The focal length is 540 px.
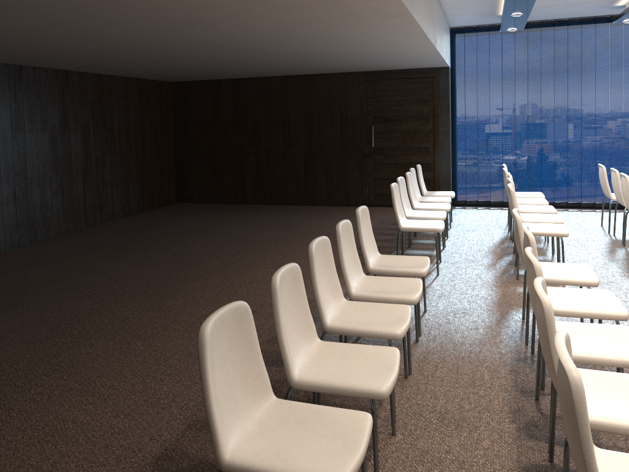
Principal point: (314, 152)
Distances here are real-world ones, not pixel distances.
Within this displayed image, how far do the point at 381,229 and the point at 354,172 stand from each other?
2.20m

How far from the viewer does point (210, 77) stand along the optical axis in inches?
394

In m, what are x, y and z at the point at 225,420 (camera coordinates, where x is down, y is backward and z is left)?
(0.94, -1.89, 0.31)

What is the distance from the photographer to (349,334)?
2.89 meters

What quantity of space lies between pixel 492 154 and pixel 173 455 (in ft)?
25.7

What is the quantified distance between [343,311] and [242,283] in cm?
235

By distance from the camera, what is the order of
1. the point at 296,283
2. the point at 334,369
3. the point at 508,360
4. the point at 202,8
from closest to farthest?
the point at 334,369 → the point at 296,283 → the point at 508,360 → the point at 202,8

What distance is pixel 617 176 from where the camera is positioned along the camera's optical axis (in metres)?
6.55

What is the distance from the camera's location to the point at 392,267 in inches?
159

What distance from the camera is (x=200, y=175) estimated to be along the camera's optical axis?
35.5 ft

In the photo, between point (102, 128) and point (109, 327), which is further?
point (102, 128)

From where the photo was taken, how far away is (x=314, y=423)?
6.58 feet

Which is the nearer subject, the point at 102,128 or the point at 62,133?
the point at 62,133

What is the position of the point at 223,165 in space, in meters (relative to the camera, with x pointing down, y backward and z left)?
(0.24, -10.64, 1.79)

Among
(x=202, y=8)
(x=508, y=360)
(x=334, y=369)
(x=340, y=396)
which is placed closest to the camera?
(x=334, y=369)

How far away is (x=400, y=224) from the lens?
5558 mm

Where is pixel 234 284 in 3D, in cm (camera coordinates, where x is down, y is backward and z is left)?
(130, -530, 79)

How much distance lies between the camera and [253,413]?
6.72 feet

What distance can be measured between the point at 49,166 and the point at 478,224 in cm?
633

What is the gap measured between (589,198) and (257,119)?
236 inches

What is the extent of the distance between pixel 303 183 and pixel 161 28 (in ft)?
18.6

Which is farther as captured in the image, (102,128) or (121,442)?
(102,128)

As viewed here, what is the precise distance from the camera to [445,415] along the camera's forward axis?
2.88 metres
